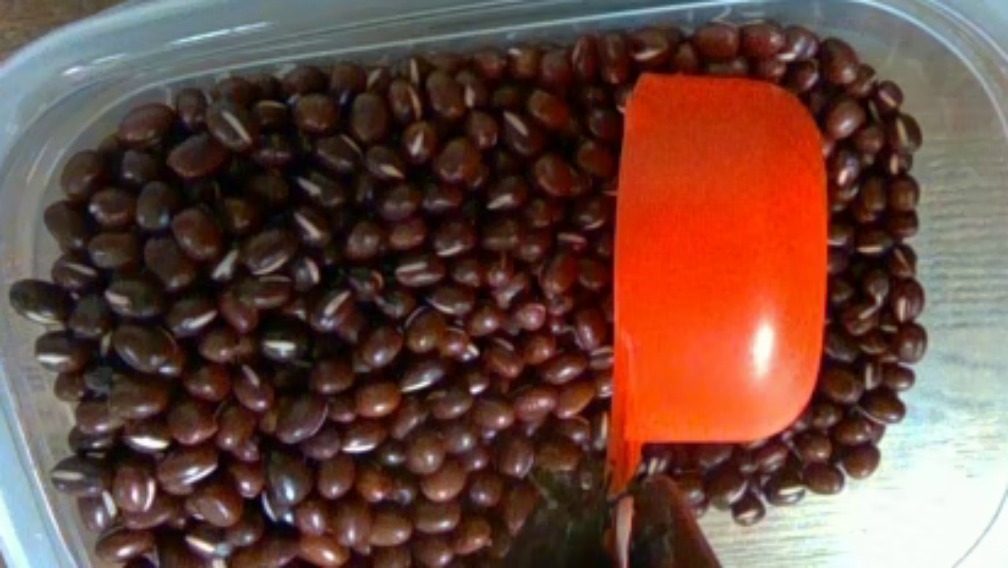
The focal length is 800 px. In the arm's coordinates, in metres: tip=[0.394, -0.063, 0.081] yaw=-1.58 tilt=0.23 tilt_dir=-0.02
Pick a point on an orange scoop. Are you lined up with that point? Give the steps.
Orange scoop: pixel (720, 209)
Where the gripper would land: (623, 432)
Gap right in the image ≈ 0.014 m
Gap up in the image ≈ 0.033 m
Image right, in the arm's axes = (cos(yaw), sin(yaw)) = (cos(-1.58), sin(-1.58)) = (-0.009, -1.000)
Image up, in the arm's axes = (-sin(yaw), cos(yaw)) = (1.000, -0.009)
Move = gap right × image right + gap up × image up = 0.014 × (-0.009, -1.000) + 0.033 × (1.000, -0.009) = (0.033, -0.014) m
Target = tip + move = (0.394, -0.063) + (0.033, -0.014) = (0.427, -0.077) m
Distance to move = √(0.033² + (-0.014)²) = 0.036 m
Lined up (within 0.02 m)? 0.036 ≥ 0.02, so no
